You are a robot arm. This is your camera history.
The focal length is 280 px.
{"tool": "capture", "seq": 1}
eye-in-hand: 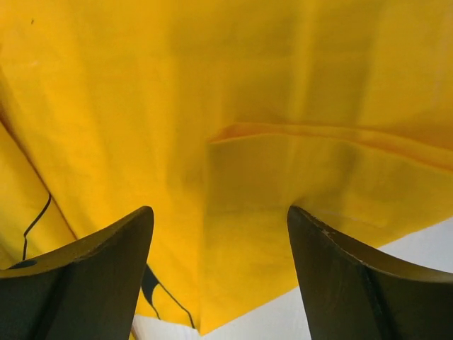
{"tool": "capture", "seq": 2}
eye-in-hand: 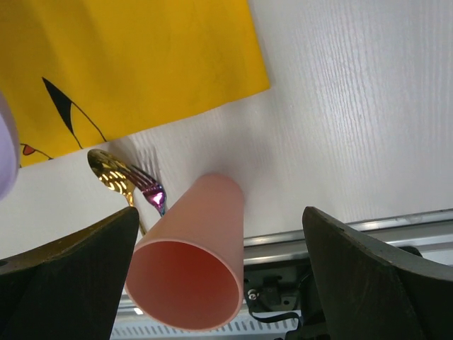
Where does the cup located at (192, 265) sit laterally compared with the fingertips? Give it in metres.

0.026 m to the left, approximately.

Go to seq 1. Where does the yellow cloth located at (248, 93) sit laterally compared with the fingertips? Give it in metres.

Should be 0.014 m to the right.

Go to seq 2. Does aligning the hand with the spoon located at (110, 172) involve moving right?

No.

